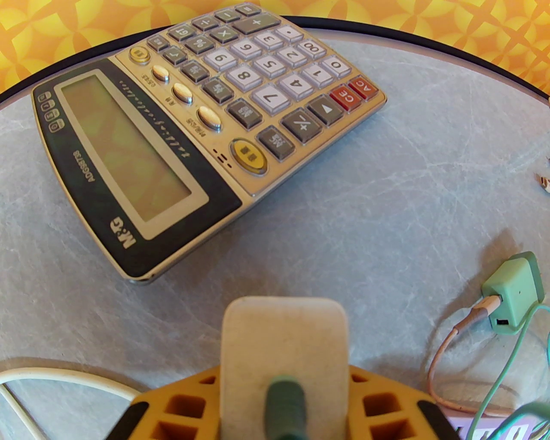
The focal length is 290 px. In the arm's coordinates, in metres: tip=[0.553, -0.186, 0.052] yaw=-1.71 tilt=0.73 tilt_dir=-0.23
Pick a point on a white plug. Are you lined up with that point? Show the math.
White plug: at (283, 343)
Where the gripper would land, going straight down: (260, 364)
Gap right in the picture ≈ 0.003 m
Gap up in the picture ≈ 0.012 m
Picture right, in the arm's axes = (cos(yaw), sin(yaw)) = (cos(-1.71), sin(-1.71)) = (-0.139, -0.990)
Picture up, in the arm's axes = (-sin(yaw), cos(yaw)) = (0.990, -0.139)
Move = gap right × picture right + gap up × picture up = 0.003 × (-0.139, -0.990) + 0.012 × (0.990, -0.139) = (0.011, -0.005) m
New position = tip + move = (0.553, -0.186) + (0.011, -0.005) = (0.564, -0.191) m
Length of the move = √(0.011² + (-0.005)²) = 0.012 m
Lined up (within 0.02 m)? 0.012 < 0.02, so yes
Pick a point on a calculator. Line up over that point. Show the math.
Calculator: at (206, 129)
Where the gripper would land, going straight down: (260, 364)
Gap right in the picture ≈ -0.024 m
Gap up in the picture ≈ 0.098 m
Picture right, in the arm's axes = (cos(yaw), sin(yaw)) = (cos(-1.71), sin(-1.71)) = (-0.139, -0.990)
Picture up, in the arm's axes = (-sin(yaw), cos(yaw)) = (0.990, -0.139)
Move = gap right × picture right + gap up × picture up = -0.024 × (-0.139, -0.990) + 0.098 × (0.990, -0.139) = (0.100, 0.010) m
New position = tip + move = (0.553, -0.186) + (0.100, 0.010) = (0.653, -0.176) m
Length of the move = √(0.100² + 0.010²) = 0.100 m
Lined up before moving (within 0.02 m)? 0.100 ≥ 0.02, so no
